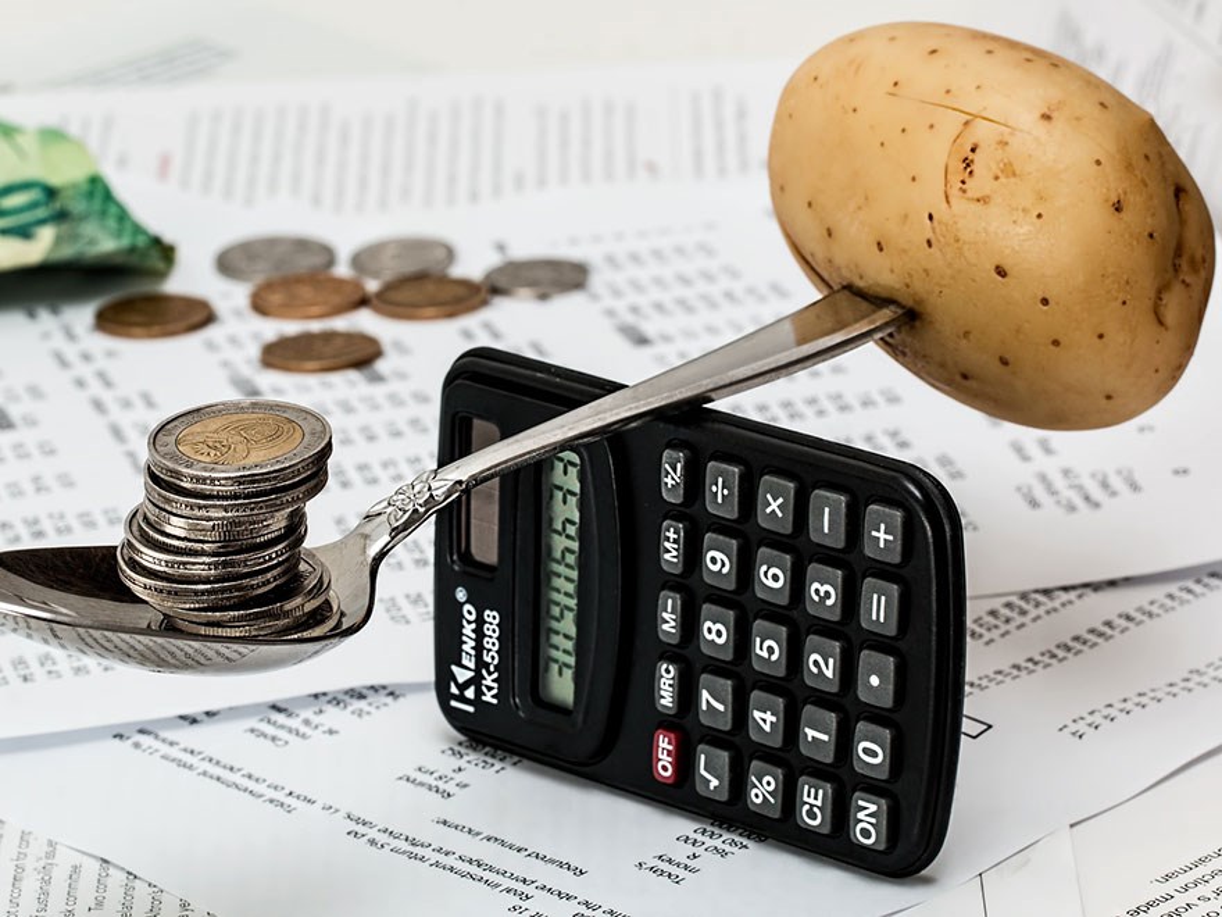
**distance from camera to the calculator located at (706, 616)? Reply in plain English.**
Measured from the camera, the calculator located at (706, 616) is 0.405 m away.

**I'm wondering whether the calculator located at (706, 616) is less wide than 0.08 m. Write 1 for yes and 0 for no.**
1

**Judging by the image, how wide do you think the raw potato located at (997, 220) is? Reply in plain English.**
For the raw potato located at (997, 220), the width is 0.048 m.

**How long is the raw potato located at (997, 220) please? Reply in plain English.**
Tip to tip, the raw potato located at (997, 220) measures about 0.068 m.

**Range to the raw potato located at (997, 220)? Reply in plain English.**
From the viewpoint of this photo, the raw potato located at (997, 220) is 0.396 m away.

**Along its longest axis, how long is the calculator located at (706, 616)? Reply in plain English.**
A ruler laid along the calculator located at (706, 616) would read about 0.084 m.

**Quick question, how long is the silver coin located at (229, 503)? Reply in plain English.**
The maximum extent of the silver coin located at (229, 503) is roughly 0.024 m.

